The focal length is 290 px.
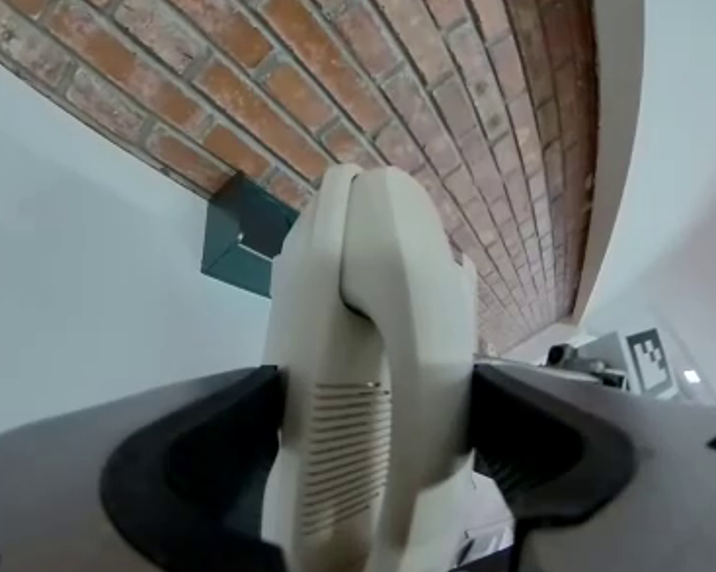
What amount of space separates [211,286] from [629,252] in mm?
1536

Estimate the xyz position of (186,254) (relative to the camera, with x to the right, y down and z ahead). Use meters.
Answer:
(-0.218, -0.033, 0.349)

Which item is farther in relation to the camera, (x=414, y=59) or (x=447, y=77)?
(x=447, y=77)

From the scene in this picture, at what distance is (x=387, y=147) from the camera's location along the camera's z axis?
439 millimetres

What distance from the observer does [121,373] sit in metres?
0.229

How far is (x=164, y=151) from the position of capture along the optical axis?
0.341 m

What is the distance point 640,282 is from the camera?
1979 millimetres

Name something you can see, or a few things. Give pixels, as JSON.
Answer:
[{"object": "handset", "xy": [369, 385]}]

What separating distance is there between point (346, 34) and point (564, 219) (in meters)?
0.915

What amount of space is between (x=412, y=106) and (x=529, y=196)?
469 mm

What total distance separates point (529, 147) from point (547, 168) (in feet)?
0.395

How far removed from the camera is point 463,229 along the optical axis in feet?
2.313

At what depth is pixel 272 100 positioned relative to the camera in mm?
328

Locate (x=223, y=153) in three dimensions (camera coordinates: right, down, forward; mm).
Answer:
(-194, -180, 371)

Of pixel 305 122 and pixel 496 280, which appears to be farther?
pixel 496 280

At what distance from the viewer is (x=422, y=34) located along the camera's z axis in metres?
0.295

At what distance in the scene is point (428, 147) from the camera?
0.461 meters

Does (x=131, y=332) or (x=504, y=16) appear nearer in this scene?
(x=131, y=332)
